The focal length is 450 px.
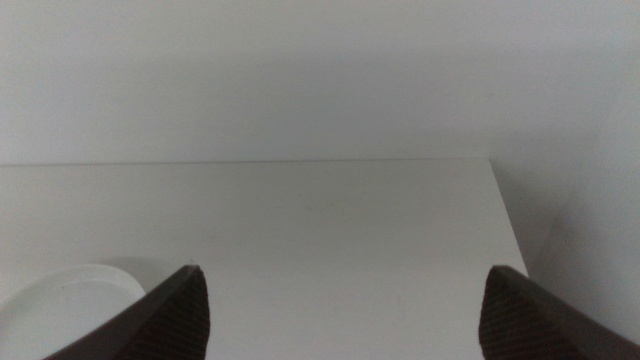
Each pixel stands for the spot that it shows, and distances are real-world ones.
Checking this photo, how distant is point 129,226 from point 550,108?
57.6 cm

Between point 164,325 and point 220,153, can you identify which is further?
point 220,153

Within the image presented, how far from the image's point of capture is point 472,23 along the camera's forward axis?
1.684 feet

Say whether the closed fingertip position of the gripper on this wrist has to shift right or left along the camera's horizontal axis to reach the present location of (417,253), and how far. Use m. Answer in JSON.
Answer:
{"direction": "right", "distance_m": 0.120}

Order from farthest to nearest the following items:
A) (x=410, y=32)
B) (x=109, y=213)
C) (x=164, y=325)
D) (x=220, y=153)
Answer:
(x=220, y=153) → (x=109, y=213) → (x=410, y=32) → (x=164, y=325)

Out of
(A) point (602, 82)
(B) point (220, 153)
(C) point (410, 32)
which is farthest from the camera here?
(B) point (220, 153)

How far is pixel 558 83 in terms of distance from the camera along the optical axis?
56.7cm

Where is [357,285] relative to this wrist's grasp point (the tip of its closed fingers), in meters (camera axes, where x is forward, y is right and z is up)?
(0.407, 0.044, -0.088)

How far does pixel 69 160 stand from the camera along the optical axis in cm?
68.8

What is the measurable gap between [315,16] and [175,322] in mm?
469

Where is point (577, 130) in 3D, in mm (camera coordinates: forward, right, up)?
(619, 360, 71)

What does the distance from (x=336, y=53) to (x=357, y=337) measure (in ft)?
1.072

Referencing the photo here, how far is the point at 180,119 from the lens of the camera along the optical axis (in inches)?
24.60

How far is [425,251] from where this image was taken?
0.555m

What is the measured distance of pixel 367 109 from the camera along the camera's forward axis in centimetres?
60.4

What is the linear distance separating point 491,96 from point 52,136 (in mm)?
610

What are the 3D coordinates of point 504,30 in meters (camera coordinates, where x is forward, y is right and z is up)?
(0.518, 0.218, 0.173)

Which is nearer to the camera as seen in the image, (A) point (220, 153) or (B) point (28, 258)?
(B) point (28, 258)

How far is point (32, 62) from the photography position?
1.856ft

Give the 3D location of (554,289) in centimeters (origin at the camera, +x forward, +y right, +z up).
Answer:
(74.8, 39.7, -17.7)

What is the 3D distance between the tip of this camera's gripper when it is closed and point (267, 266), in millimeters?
441

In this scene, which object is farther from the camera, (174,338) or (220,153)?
(220,153)

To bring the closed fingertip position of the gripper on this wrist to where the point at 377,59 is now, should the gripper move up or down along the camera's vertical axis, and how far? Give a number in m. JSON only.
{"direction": "up", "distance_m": 0.181}

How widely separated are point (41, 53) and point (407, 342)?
547 mm

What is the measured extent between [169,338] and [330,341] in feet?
1.351

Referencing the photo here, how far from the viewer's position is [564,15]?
503mm

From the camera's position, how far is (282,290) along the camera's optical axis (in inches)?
20.69
